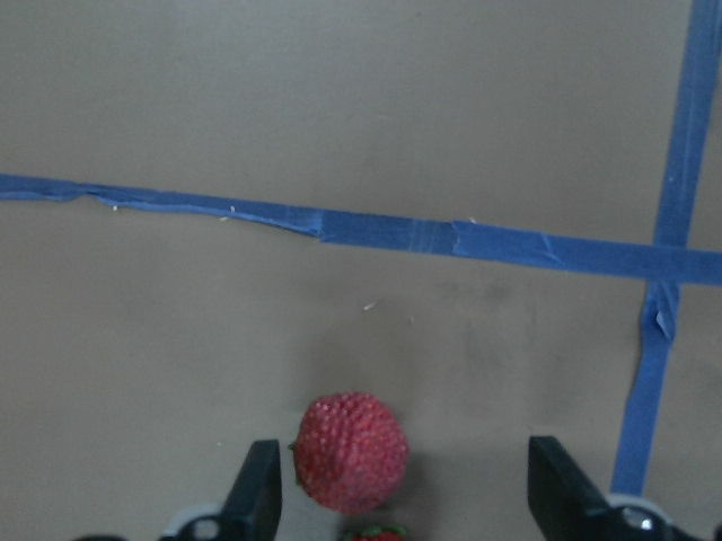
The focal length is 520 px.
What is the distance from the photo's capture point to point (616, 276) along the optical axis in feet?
0.505

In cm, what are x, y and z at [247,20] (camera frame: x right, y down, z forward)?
(-3.2, -7.1, 14.7)

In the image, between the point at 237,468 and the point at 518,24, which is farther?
the point at 237,468

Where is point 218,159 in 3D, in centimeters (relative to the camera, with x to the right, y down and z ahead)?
(-4.2, -3.3, 15.3)

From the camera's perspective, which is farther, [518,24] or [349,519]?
[349,519]

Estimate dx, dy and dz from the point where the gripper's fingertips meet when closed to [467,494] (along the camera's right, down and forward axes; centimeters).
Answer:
(2.1, 1.3, 0.5)

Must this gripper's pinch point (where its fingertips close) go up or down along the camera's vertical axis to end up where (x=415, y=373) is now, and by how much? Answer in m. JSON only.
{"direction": "up", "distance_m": 0.027}

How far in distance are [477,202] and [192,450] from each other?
0.385ft

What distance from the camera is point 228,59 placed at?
14.9cm

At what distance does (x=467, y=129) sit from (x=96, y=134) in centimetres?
10.8

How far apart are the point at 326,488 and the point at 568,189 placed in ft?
0.348

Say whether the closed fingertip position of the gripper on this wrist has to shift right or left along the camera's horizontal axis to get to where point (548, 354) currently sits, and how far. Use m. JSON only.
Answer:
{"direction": "right", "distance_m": 0.044}

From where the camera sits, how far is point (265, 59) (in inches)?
5.84

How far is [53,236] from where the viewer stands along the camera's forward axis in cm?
15.8

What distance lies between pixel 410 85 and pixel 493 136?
0.092 feet

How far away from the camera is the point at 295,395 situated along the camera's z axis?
0.163 meters

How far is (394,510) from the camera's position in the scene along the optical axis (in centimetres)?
16.8

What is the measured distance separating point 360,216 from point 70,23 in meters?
0.099

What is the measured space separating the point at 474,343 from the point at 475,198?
0.142 feet

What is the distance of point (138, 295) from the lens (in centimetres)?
16.0

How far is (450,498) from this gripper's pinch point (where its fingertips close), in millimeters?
22

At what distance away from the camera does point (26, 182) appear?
0.510 feet

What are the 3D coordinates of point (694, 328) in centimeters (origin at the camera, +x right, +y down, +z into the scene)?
(9.9, 1.7, 15.5)

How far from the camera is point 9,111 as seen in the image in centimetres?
15.2
